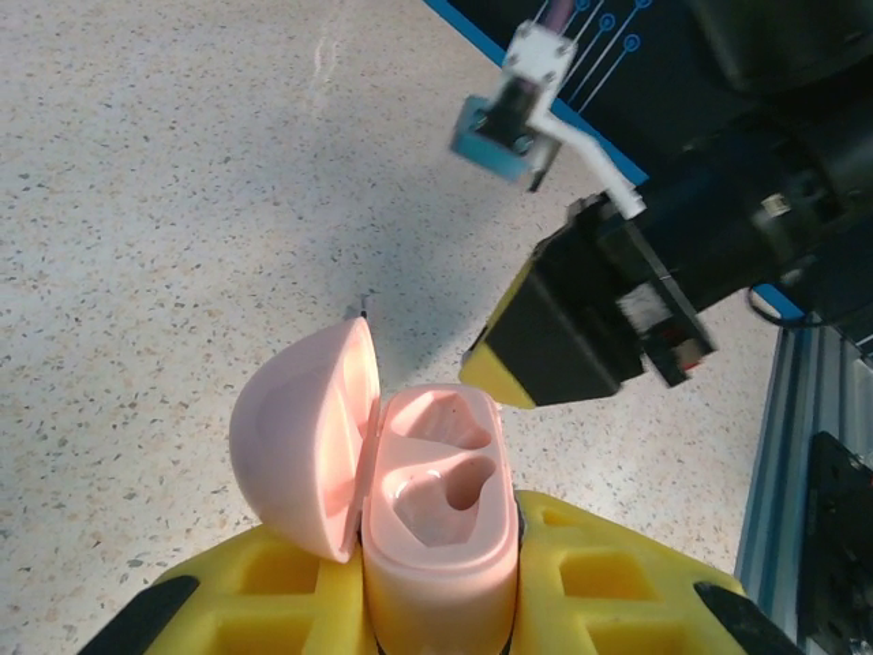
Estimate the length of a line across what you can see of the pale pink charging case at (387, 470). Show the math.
True size ≈ 4.5 cm
Endpoints: (277, 354), (513, 604)
Apparent size = √((513 - 277)² + (604 - 354)²) = 344 px
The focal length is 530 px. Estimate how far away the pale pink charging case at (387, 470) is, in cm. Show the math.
Distance = focal length × true size / apparent size = 530 × 4.5 / 344 = 6.9 cm
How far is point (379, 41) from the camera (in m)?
0.523
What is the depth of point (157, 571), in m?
0.205
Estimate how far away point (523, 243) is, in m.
0.435
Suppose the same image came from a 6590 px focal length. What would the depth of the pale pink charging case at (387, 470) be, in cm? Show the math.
Distance = focal length × true size / apparent size = 6590 × 4.5 / 344 = 86.2 cm
